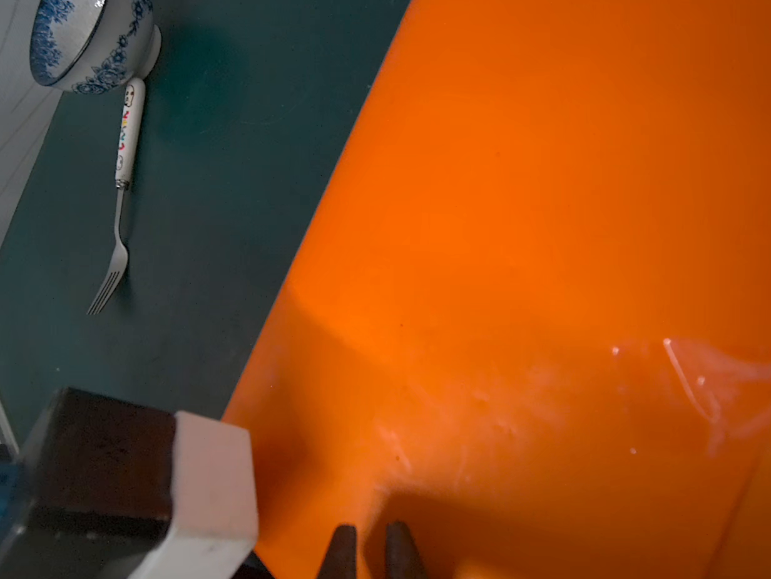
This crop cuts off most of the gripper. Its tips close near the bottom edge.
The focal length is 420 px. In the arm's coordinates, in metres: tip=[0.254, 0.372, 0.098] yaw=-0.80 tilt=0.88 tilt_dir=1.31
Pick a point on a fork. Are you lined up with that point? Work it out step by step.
Fork: pixel (134, 91)
Spot straight below the gripper: (362, 546)
Error right in the image ≈ -0.249 m
Error up in the image ≈ 0.267 m
Image right, in the arm's axes = (cos(yaw), sin(yaw)) = (cos(-0.80), sin(-0.80)) = (0.697, -0.717)
Image up, in the arm's axes = (-sin(yaw), cos(yaw)) = (0.717, 0.697)
Move = error right * image right + error up * image up = -0.249 * (0.697, -0.717) + 0.267 * (0.717, 0.697) = (0.018, 0.365) m
Target = tip + move = (0.254, 0.372) + (0.018, 0.365) = (0.272, 0.737) m
Length of the move = sqrt(0.018^2 + 0.365^2) = 0.365 m
Lined up (within 0.02 m)? 0.365 >= 0.02, so no
